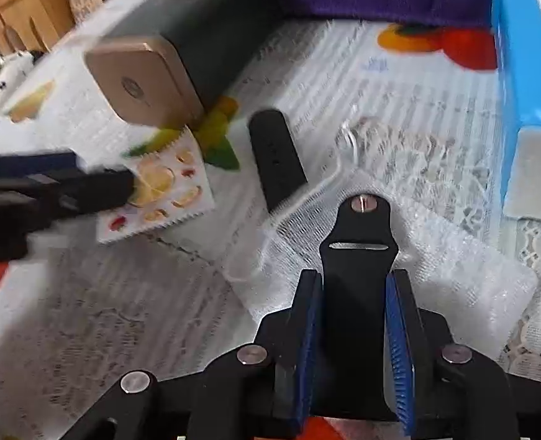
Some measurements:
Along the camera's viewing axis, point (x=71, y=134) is 27 centimeters out.
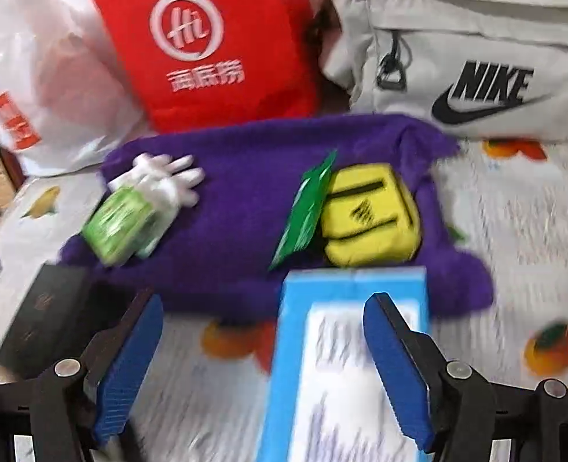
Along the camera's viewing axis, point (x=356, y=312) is 20 centimeters out.
